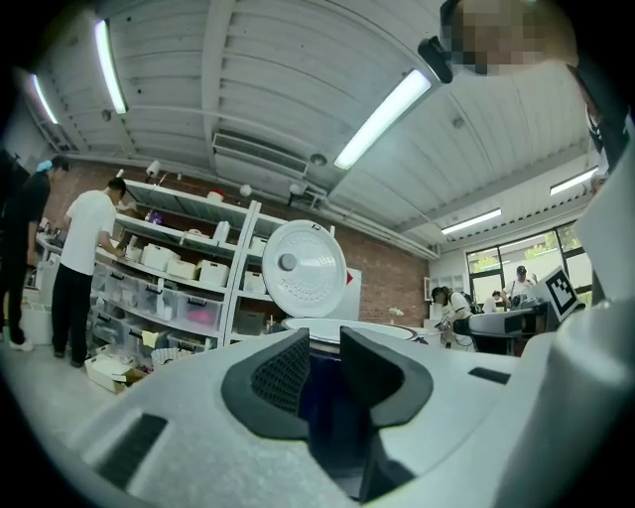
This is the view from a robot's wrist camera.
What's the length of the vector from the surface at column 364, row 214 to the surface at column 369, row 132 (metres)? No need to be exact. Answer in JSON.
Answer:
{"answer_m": 2.01}
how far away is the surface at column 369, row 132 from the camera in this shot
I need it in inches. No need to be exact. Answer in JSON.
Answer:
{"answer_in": 43}
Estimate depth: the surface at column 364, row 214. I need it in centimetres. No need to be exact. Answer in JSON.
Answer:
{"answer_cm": 304}
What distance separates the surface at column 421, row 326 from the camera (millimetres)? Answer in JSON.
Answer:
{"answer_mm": 3310}
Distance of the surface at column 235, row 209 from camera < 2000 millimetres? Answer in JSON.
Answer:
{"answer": true}
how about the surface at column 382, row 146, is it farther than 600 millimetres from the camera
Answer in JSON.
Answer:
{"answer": true}
